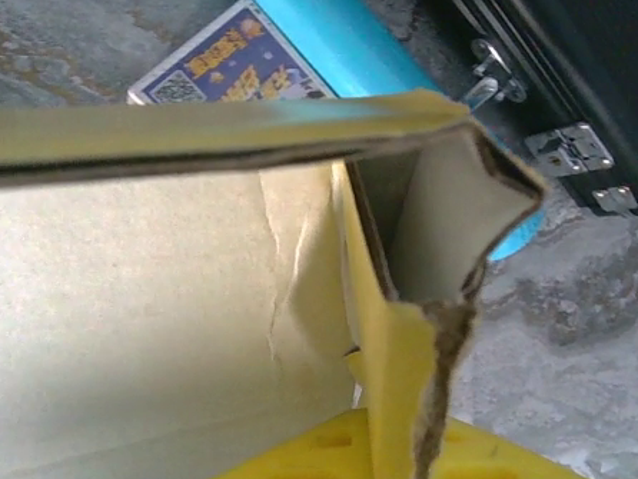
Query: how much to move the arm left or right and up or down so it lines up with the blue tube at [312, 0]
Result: 0.028 m to the left; 0.060 m up
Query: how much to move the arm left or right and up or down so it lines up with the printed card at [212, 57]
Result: 0.064 m to the left; 0.042 m up
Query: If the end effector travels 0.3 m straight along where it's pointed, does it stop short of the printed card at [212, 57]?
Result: no
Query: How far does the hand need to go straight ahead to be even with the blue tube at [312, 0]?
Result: around 0.158 m
